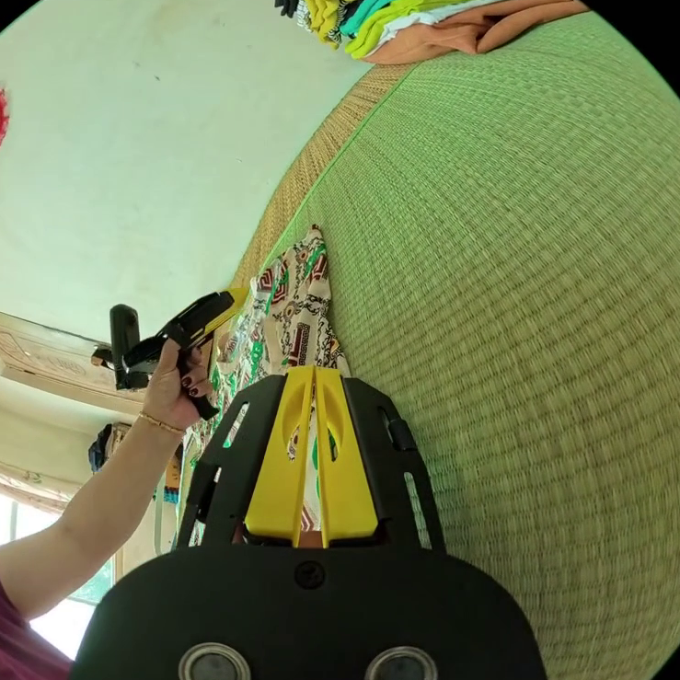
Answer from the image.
lens-to-spot at pixel <413, 377> distance: 13.4 cm.
foreground pick, the spot at pixel <185, 229> vs the spot at pixel <456, 221>: The spot at pixel <456, 221>.
the spot at pixel <241, 337> camera depth: 46.1 cm.
the spot at pixel <397, 212> camera depth: 19.2 cm.
the spot at pixel <457, 363>/the spot at pixel <268, 466> farther from lens: The spot at pixel <457, 363>.
Euclidean the spot at pixel <413, 377>–the spot at pixel <456, 221>: 9.5 cm.
3D dist the spot at pixel <457, 363> to the spot at pixel <268, 466>: 9.4 cm.
estimated 3D distance, the spot at pixel <241, 337> to the spot at pixel <185, 229>: 47.7 cm.
